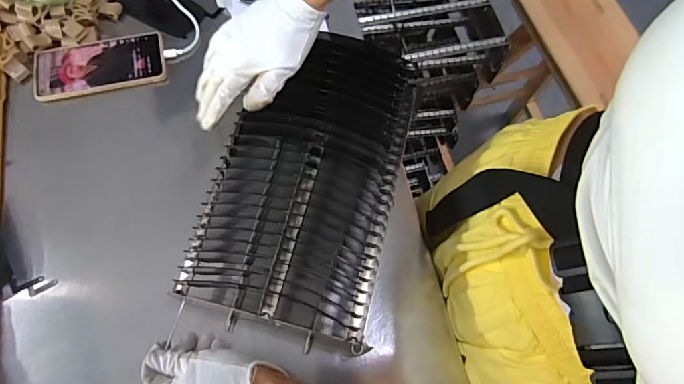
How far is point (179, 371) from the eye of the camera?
40.5cm

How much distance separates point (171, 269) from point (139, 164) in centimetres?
14.6

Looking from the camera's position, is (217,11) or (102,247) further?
(217,11)

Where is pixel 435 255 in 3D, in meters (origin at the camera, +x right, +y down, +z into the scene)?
(0.107, 0.072, 0.521)

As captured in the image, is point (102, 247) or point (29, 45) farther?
point (29, 45)

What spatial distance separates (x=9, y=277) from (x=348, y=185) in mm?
381

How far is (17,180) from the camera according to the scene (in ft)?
1.757

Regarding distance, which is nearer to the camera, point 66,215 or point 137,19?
point 66,215

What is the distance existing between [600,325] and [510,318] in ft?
0.239

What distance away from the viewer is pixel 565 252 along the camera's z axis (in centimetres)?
34.4

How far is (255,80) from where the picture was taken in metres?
0.437

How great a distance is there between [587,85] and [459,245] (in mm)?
589

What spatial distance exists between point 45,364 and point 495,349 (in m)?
0.454

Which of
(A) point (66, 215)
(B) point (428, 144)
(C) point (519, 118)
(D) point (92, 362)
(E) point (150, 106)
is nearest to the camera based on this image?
(D) point (92, 362)

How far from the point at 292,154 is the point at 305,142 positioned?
20mm

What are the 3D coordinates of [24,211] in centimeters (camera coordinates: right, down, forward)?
(-36.5, 2.2, 52.3)

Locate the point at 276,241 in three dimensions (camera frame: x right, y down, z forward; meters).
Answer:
(-0.071, 0.054, 0.488)

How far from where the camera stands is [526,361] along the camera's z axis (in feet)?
1.187

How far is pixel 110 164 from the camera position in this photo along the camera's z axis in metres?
0.565

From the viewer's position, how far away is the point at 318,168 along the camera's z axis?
0.528 meters

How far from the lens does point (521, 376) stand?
369mm

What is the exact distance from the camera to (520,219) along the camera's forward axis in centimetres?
37.7

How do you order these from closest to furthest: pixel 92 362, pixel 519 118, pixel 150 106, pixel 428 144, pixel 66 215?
pixel 92 362, pixel 66 215, pixel 150 106, pixel 428 144, pixel 519 118
